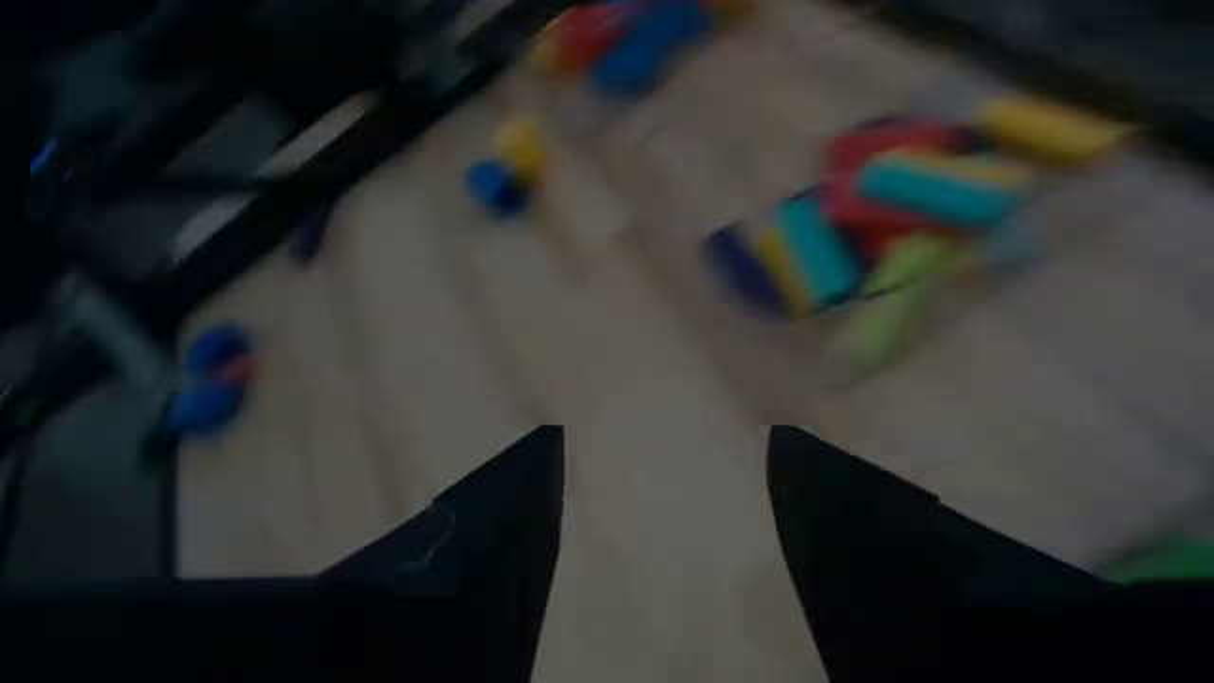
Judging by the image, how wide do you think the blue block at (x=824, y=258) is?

I'd estimate 0.032m.

